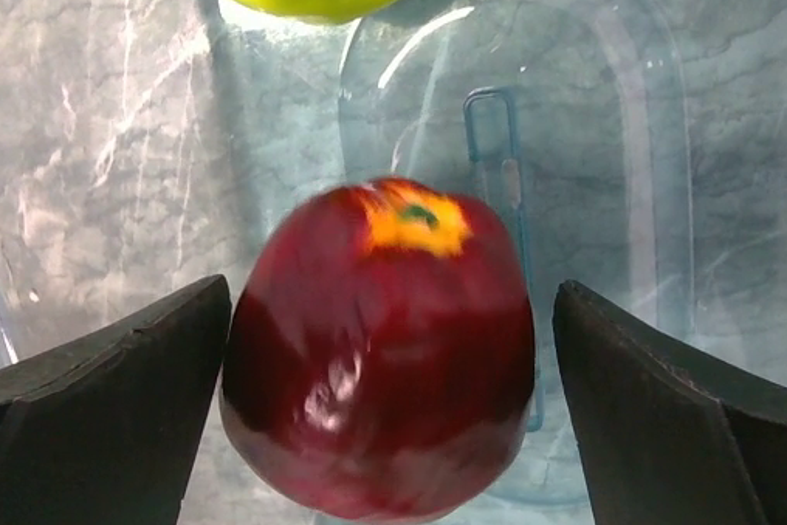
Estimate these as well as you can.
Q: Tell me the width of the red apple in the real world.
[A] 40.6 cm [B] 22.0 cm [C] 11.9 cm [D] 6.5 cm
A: [D] 6.5 cm
